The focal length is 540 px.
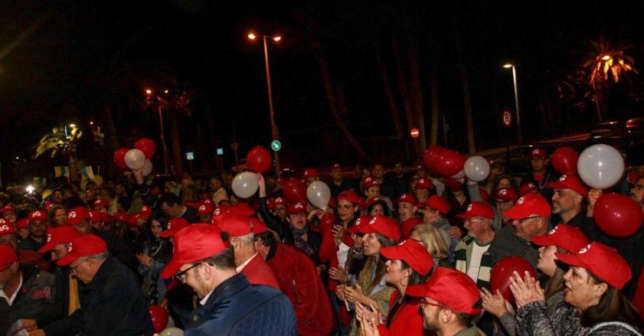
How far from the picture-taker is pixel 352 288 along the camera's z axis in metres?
4.17

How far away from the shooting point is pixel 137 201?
35.7 ft

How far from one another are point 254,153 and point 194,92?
1583 inches

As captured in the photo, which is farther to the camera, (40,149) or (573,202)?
(40,149)

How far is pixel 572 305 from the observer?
3.25 m

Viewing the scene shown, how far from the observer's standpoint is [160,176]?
91.4 feet

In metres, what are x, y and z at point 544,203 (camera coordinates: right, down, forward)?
(2.10, 0.34, 5.08)

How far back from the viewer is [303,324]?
4.57 m

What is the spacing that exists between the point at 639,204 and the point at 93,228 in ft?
23.7

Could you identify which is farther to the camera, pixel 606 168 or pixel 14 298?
pixel 606 168

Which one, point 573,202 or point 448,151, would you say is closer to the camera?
point 573,202

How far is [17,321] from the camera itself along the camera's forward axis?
4563 mm

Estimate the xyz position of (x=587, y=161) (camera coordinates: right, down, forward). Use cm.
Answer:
(307, -8, 621)

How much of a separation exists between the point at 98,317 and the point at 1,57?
27.5 meters

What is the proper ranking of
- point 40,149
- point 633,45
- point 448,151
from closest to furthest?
point 448,151, point 40,149, point 633,45

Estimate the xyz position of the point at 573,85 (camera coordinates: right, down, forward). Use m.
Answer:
(28.39, -9.32, 60.69)

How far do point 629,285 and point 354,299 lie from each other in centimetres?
249

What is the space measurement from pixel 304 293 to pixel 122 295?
146 centimetres

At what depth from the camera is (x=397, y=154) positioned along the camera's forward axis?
130ft

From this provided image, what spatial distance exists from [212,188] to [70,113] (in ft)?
70.8

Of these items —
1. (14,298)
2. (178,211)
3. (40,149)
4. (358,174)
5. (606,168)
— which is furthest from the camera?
(40,149)

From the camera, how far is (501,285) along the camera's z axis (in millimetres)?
4050

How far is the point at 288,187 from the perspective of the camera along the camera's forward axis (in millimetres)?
8999
